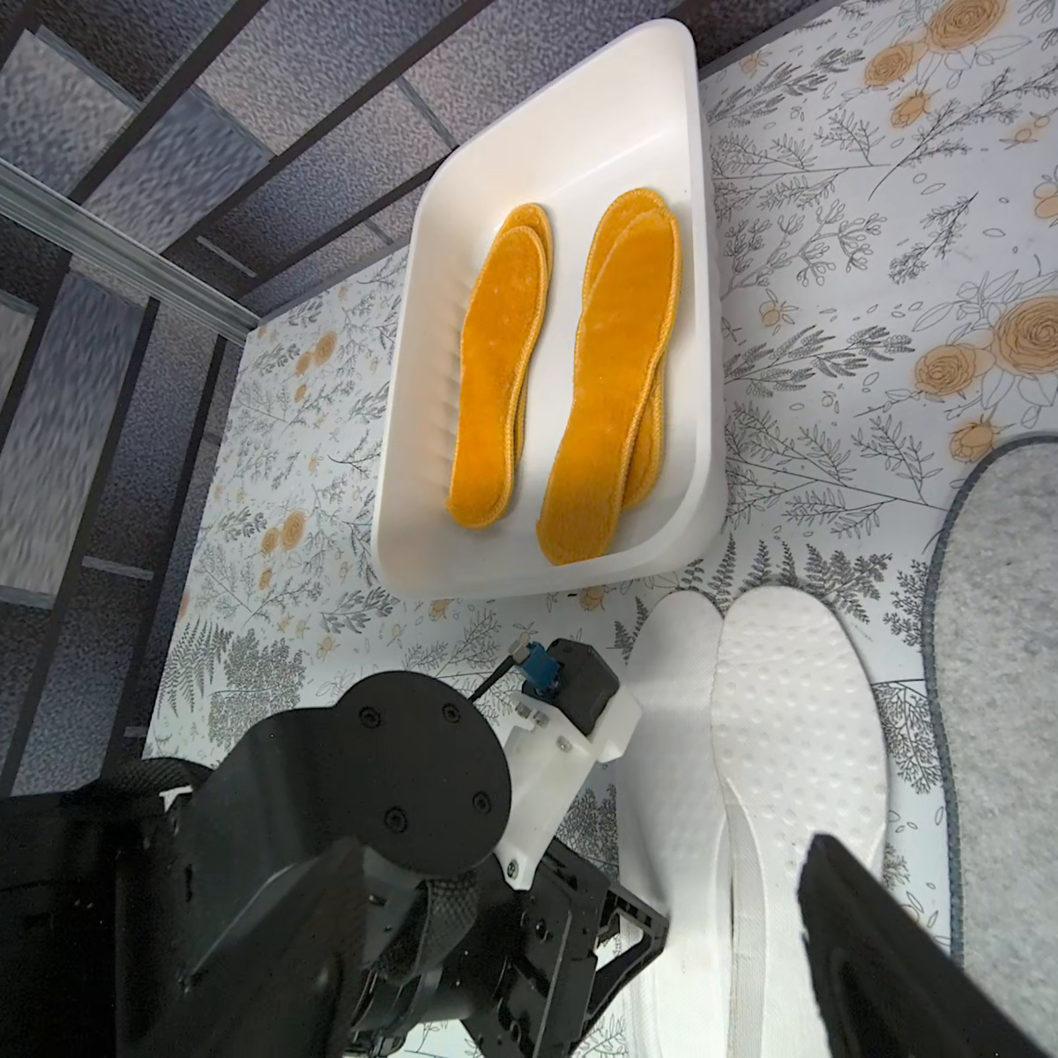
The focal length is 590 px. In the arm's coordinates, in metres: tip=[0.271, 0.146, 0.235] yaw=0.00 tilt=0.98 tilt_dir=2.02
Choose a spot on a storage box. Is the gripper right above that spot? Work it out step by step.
Storage box: pixel (698, 274)
Where the gripper would land: (850, 820)
Error right in the picture ≈ -0.023 m
Error up in the picture ≈ 0.245 m
Picture right, in the arm's axes = (cos(yaw), sin(yaw)) = (cos(0.00), sin(0.00)) = (1.000, 0.000)
Picture up, in the arm's axes = (-sin(yaw), cos(yaw)) = (0.000, 1.000)
Move = error right × picture right + error up × picture up = -0.023 × (1.000, 0.000) + 0.245 × (0.000, 1.000) = (-0.023, 0.245) m
Target = tip + move = (0.271, 0.146) + (-0.023, 0.245) = (0.248, 0.391) m
Distance to move = √((-0.023)² + 0.245²) = 0.246 m
Lined up (within 0.02 m)? 0.246 ≥ 0.02, so no
